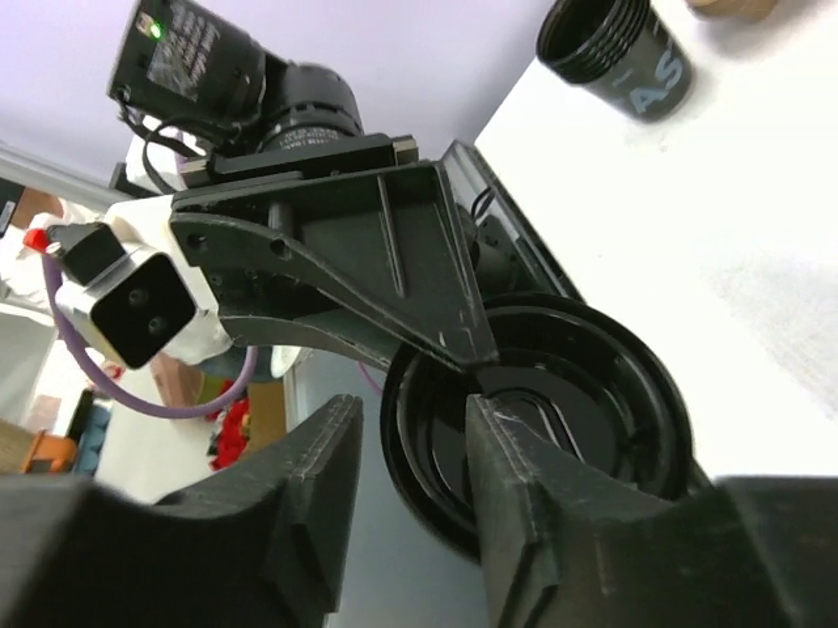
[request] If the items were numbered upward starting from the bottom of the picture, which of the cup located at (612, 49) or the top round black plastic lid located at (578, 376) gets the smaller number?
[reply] the top round black plastic lid
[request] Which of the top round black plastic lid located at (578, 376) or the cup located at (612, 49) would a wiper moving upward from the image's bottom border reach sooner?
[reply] the top round black plastic lid
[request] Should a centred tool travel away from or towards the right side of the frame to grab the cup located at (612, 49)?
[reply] towards
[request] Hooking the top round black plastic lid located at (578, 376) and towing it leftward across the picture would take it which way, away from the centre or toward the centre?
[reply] toward the centre
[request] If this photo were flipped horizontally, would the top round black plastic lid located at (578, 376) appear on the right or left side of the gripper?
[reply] left
